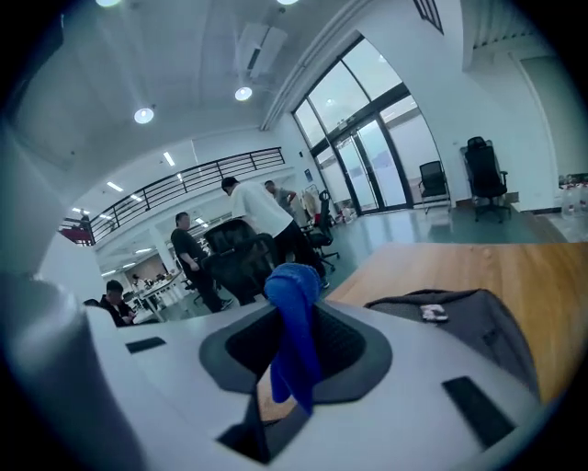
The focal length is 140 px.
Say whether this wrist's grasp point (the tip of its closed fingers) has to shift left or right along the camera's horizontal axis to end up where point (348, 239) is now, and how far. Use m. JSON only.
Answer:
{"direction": "right", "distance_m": 1.166}

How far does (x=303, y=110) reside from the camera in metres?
4.12

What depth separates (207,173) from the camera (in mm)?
4166

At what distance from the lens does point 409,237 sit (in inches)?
72.77

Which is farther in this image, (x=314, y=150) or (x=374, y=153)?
(x=314, y=150)

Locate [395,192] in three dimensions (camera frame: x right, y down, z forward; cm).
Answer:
(259.8, -99.6, 305.4)

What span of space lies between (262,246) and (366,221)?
3.48m

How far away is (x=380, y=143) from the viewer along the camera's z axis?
2808mm

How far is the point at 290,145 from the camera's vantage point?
495.2cm

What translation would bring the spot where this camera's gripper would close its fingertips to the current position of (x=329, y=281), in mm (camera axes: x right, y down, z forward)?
(470, 610, 1658)

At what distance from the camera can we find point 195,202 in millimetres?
3920

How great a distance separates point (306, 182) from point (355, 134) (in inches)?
94.20

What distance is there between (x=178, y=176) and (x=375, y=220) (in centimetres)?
622.6

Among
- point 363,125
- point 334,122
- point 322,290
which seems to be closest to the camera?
point 322,290

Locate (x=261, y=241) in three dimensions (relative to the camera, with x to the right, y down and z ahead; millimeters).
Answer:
(-199, 60, 815)

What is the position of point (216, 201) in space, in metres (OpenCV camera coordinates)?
(-2.809, -1.089, 4.539)

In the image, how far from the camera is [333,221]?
4.61 m

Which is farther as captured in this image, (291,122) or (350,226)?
(291,122)

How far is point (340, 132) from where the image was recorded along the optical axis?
3.46 m

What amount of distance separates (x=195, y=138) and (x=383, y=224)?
21.580 ft

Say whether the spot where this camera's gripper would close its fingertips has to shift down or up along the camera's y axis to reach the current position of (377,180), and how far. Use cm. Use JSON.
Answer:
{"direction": "up", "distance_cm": 143.4}

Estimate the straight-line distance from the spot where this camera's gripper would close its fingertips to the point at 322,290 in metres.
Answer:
1.70

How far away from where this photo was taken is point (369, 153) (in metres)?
3.16

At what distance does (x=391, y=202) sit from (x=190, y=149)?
684.3 cm

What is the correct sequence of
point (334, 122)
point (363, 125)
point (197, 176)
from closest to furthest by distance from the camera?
1. point (363, 125)
2. point (334, 122)
3. point (197, 176)

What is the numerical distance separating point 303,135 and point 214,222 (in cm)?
460.9
